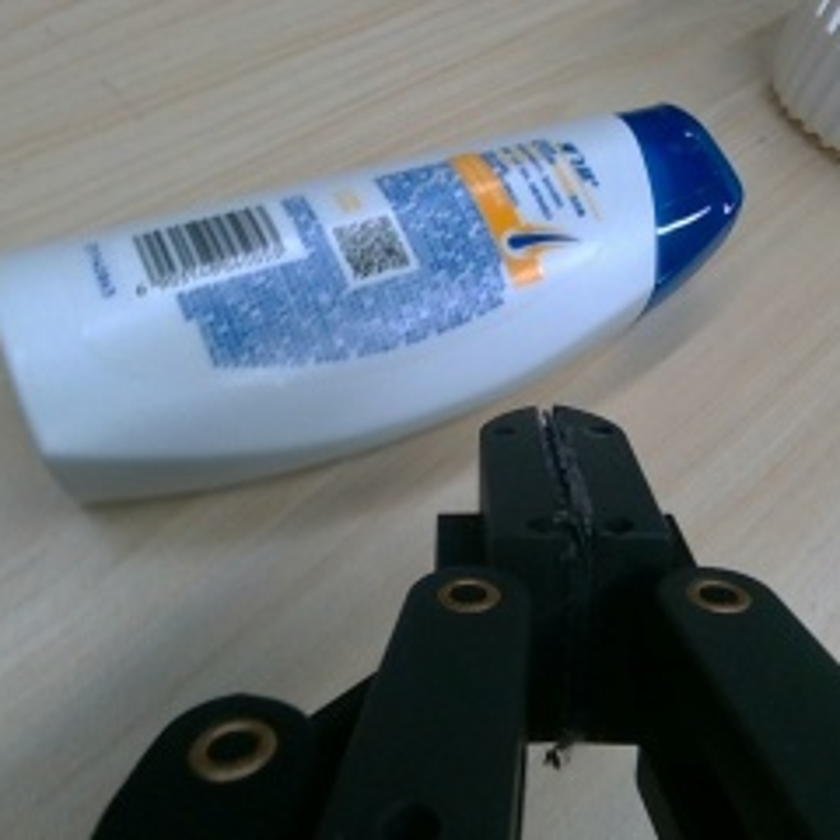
The bottle length? No need to be exact.
Answer: 16 centimeters
Is the blue cap or is the bottle the farther one from the camera?
Answer: the blue cap
For the bottle, is its width over 2.7 centimeters?
Answer: yes
